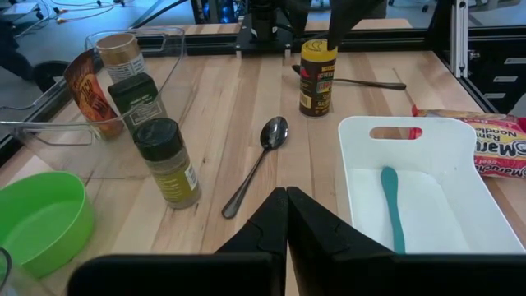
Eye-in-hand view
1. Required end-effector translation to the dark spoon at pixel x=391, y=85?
Right 8.5 in, up 0.1 in and forward 15.4 in
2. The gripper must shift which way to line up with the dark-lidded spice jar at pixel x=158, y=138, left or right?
Left
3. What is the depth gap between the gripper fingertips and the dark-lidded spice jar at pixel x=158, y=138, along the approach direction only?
5.6 in
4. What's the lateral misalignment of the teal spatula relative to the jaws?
Right 5.6 in
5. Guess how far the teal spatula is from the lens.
12.8 in
